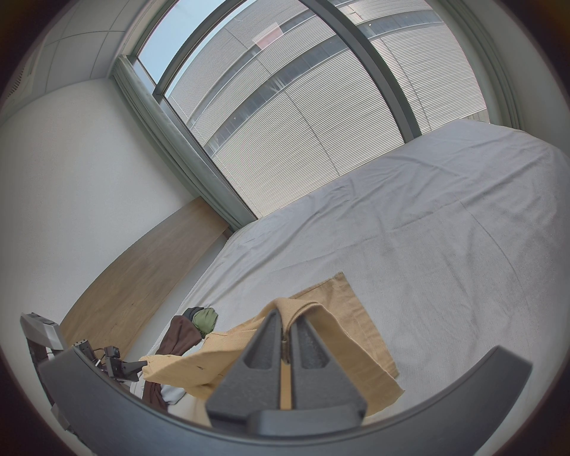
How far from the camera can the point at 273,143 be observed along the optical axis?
3.327 ft

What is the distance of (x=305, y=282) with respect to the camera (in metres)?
0.388

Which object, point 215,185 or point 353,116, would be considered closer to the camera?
point 353,116

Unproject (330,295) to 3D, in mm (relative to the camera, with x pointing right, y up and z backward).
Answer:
(97, -140, -299)

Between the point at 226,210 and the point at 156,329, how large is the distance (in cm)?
102.3

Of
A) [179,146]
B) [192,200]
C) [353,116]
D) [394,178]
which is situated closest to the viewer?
[394,178]

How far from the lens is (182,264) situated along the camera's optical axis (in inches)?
37.20

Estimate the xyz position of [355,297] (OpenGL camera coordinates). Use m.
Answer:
(0.138, -0.135, -0.268)

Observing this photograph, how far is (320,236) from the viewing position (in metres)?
0.515

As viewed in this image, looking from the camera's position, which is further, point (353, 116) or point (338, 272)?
point (353, 116)

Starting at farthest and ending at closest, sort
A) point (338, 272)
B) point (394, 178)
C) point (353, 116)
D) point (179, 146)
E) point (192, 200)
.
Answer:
point (192, 200)
point (179, 146)
point (353, 116)
point (394, 178)
point (338, 272)

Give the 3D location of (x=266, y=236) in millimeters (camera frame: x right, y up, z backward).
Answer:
(-96, -45, -837)

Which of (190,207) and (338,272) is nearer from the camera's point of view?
(338,272)

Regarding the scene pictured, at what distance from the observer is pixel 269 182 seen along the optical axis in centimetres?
117.6

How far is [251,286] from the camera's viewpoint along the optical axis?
0.524m

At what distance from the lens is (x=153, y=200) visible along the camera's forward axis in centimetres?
96.9

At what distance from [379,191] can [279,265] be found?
44.9 centimetres

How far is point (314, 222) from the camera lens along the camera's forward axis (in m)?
0.622

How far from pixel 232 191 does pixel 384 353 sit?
136.1 cm

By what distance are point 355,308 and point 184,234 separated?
1.195m

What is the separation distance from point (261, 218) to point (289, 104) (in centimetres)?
86.0

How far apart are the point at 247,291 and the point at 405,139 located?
1.219m

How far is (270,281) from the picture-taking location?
483 mm
